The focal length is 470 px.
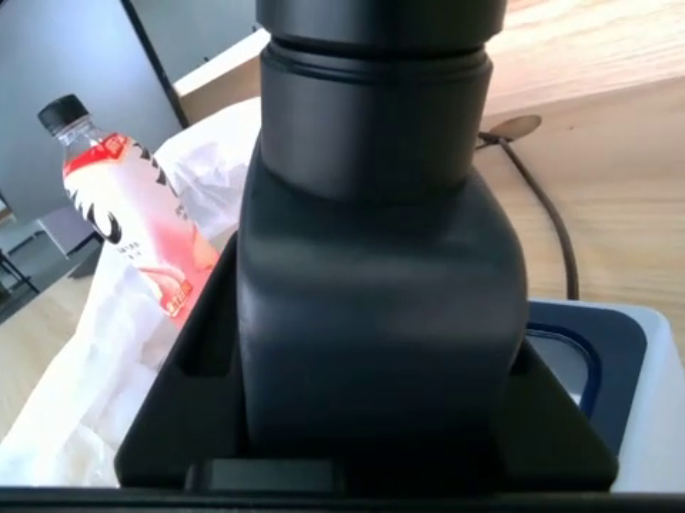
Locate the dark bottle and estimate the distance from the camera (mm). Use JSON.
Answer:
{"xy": [378, 285], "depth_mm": 58}

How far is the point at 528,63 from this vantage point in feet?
1.364

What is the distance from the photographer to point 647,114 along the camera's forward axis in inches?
13.71

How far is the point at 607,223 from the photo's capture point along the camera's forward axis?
0.284 meters

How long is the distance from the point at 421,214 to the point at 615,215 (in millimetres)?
267

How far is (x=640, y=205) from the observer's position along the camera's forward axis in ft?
0.927

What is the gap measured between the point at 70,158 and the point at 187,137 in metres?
0.098

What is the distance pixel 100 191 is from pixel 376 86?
0.976 feet

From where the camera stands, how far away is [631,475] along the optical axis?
11.4cm

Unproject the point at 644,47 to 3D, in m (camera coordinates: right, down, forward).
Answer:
(0.221, -0.154, 0.363)

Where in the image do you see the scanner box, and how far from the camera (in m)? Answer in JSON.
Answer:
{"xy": [628, 355], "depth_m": 0.132}

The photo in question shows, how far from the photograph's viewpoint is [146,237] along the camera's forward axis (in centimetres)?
32.5

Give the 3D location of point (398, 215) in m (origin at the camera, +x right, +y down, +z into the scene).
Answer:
(0.007, -0.005, 0.063)

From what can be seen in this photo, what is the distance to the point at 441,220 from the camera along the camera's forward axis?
6.2cm

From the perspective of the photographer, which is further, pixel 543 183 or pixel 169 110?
pixel 169 110

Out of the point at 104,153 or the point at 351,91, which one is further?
the point at 104,153

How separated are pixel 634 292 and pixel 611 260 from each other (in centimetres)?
2.9

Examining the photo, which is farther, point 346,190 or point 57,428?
point 57,428

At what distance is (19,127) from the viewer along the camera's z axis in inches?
27.59
